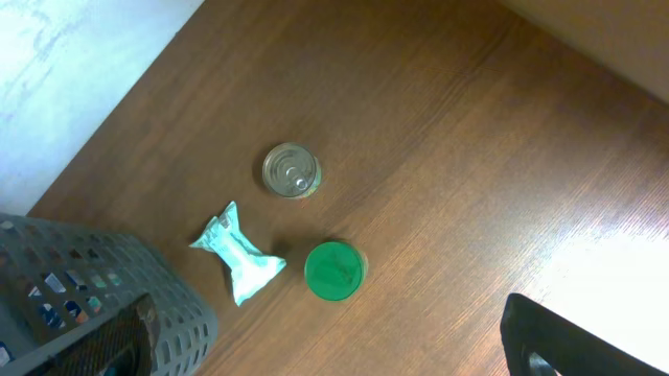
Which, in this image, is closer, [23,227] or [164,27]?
[23,227]

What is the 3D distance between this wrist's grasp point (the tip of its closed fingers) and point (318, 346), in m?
0.398

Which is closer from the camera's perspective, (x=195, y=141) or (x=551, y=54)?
(x=551, y=54)

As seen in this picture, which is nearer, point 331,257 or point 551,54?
point 331,257

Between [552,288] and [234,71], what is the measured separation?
53.2 cm

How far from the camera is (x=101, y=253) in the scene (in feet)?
1.252

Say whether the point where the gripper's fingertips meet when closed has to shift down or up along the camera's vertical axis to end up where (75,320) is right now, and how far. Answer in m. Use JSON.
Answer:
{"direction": "down", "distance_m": 0.073}

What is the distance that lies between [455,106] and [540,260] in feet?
0.740

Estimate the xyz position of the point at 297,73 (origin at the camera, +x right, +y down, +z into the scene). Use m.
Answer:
(-0.051, -0.170, 0.506)

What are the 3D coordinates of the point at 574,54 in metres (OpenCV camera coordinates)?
(0.319, -0.174, 0.441)

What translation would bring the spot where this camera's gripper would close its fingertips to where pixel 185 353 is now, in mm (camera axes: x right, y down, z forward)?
(-160, 148, 275)

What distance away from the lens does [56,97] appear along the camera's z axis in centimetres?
47.4

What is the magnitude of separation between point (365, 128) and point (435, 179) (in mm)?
118

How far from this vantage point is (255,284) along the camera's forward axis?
446mm

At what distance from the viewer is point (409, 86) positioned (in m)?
0.474

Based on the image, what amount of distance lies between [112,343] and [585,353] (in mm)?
99

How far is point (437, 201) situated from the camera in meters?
0.449

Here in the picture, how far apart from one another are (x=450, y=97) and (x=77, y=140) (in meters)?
0.581

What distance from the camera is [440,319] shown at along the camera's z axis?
42.9cm

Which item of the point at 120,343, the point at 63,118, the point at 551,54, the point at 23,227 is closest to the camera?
the point at 120,343

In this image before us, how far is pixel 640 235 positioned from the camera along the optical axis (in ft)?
1.321

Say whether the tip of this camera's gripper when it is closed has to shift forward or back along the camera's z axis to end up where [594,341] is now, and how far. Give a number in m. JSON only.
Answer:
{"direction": "back", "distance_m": 0.028}

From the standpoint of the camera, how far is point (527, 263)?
0.420 meters

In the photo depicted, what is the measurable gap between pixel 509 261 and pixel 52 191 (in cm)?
70.6

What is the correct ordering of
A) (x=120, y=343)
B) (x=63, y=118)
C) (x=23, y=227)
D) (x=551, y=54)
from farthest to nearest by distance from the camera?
(x=63, y=118)
(x=551, y=54)
(x=23, y=227)
(x=120, y=343)

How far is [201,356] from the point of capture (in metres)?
0.413

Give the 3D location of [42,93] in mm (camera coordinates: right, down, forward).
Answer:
(-392, -127, 455)
